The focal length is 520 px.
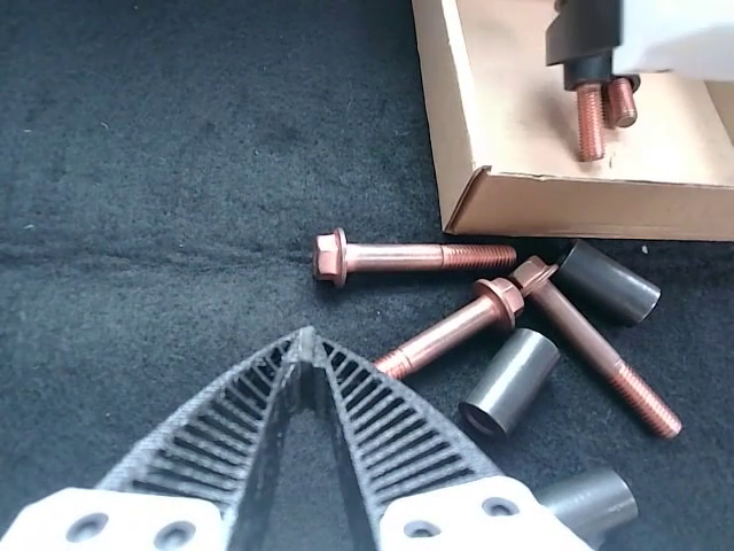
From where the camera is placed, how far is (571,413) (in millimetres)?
170

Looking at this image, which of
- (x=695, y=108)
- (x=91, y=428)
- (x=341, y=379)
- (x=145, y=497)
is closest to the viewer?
(x=145, y=497)

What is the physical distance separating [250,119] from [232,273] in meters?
0.066

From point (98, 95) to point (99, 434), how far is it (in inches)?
4.91

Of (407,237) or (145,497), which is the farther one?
(407,237)

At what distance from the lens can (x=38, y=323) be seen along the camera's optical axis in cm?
15.8

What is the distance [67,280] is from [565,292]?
16.6 centimetres

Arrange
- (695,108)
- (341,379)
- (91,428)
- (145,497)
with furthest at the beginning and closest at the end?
(695,108)
(91,428)
(341,379)
(145,497)

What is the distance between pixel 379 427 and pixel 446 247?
0.096m

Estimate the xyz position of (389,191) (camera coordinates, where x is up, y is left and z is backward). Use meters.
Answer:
(0.029, -0.012, -0.197)

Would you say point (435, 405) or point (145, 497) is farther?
point (435, 405)

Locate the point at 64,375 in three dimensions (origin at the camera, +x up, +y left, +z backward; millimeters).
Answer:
(-31, 85, -152)

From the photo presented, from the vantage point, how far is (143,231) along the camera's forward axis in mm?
176

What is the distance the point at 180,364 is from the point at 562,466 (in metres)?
0.121

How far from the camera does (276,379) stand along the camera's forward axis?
11.0 cm

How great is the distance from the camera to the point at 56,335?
15.7 centimetres

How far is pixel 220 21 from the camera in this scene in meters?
0.223

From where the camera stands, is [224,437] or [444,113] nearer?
[224,437]

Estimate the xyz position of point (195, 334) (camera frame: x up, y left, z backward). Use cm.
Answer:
(-2.1, 5.0, -16.3)

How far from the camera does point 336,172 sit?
0.648 feet

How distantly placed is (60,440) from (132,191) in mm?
83

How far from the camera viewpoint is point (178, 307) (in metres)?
0.166

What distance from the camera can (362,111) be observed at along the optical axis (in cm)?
21.3
